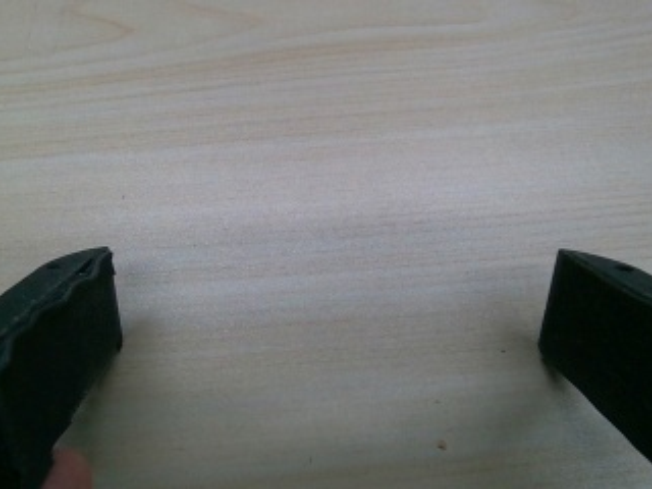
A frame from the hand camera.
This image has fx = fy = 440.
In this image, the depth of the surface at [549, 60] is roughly 14.0 cm.
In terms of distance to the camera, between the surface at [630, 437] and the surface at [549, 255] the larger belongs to the surface at [549, 255].
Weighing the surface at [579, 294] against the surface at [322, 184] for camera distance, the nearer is the surface at [579, 294].
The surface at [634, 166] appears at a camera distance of 12.3 cm.
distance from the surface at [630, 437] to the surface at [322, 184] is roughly 7.8 cm
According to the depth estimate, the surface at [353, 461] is 8.6 cm from the camera.
